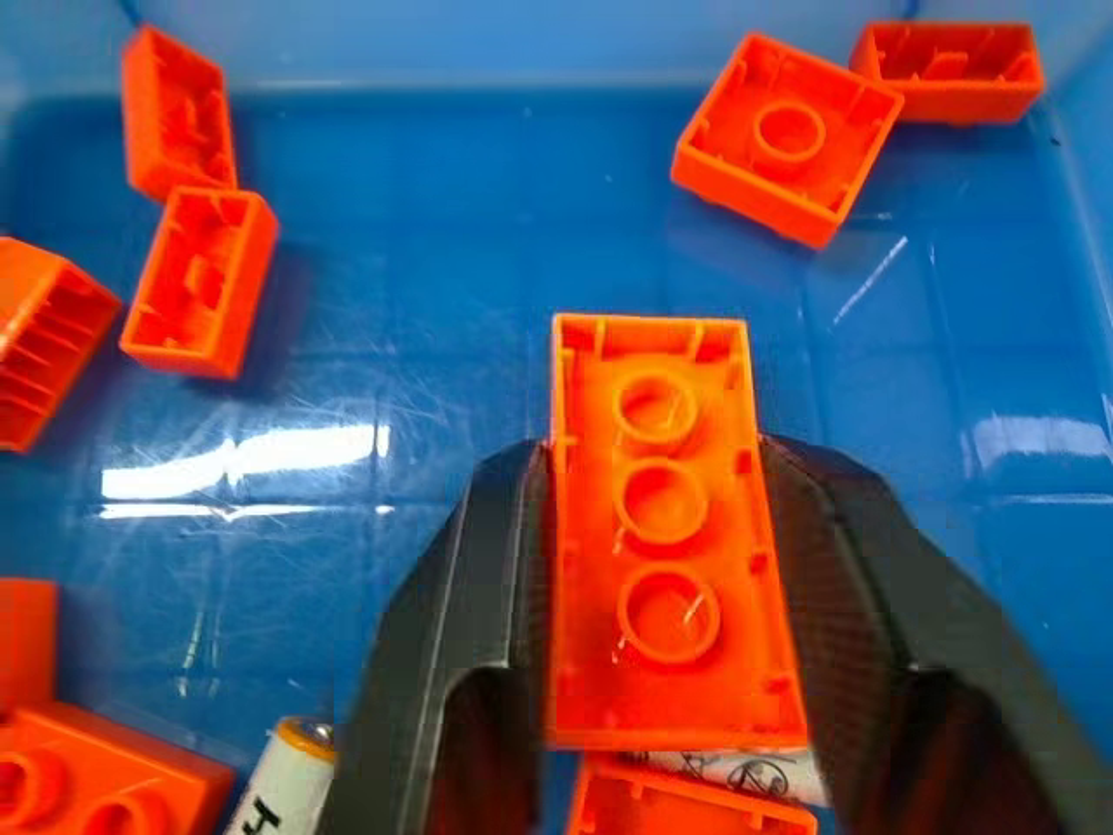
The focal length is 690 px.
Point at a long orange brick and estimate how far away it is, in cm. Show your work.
Pixel: (670, 548)
Opposite edges: (677, 319), (677, 748)
Apparent size = 748 - 319 = 429 px
Physical size ~ 6.8 cm
Depth = focal length * physical size / apparent size = 690 * 6.8 / 429 = 10.9 cm
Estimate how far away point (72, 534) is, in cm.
12.3
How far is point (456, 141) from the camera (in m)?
0.150
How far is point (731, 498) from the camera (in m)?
0.107
